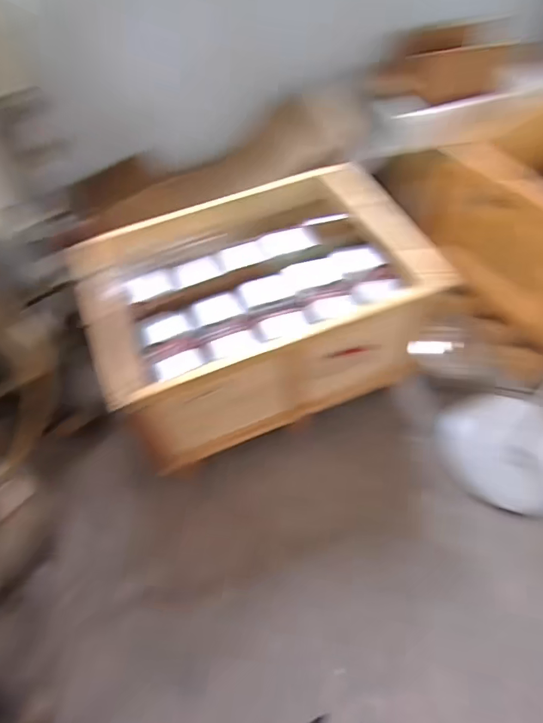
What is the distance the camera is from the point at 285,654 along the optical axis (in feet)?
4.124

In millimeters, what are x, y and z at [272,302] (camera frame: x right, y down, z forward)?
(3, -180, 1345)

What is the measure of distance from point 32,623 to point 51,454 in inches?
18.44

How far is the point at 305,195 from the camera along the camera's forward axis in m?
1.537

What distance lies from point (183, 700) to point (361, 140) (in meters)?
1.977

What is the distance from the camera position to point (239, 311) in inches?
53.61

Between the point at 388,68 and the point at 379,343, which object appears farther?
the point at 388,68

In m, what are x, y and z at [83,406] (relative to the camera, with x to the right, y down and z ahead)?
(-0.624, 0.151, 1.450)

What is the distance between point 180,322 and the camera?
1.333 metres

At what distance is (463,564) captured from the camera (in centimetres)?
131.2

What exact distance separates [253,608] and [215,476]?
406 millimetres

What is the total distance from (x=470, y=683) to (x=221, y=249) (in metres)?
1.480

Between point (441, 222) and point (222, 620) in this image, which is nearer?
point (222, 620)

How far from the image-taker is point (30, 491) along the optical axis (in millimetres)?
1094

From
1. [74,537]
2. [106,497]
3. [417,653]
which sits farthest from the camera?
[106,497]

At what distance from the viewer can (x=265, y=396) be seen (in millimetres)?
1372

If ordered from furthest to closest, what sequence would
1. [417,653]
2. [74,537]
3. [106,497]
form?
[106,497]
[74,537]
[417,653]

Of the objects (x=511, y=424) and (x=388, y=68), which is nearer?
(x=511, y=424)

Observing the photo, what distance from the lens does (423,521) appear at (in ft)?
4.482

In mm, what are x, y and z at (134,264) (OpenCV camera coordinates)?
(-440, -311, 1408)

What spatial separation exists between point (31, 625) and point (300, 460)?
0.904m

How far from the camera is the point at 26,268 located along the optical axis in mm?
1035

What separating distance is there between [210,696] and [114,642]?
302 mm
